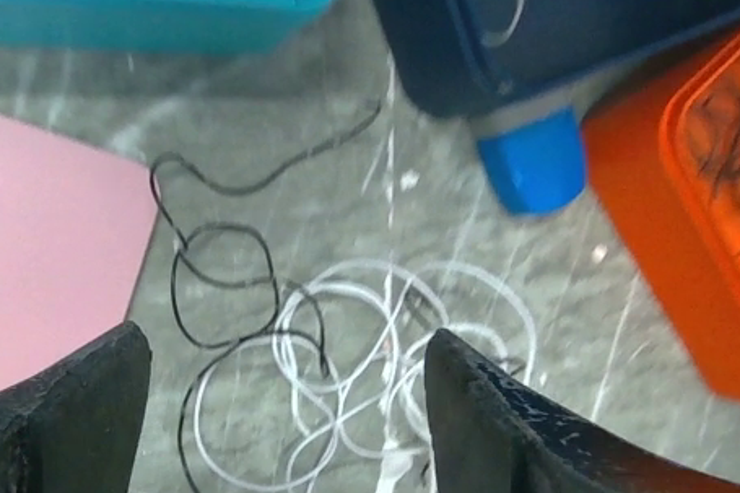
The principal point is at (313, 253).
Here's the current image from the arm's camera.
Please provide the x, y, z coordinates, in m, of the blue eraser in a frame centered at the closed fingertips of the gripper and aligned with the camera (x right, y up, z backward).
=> [0.101, 0.060, -0.156]
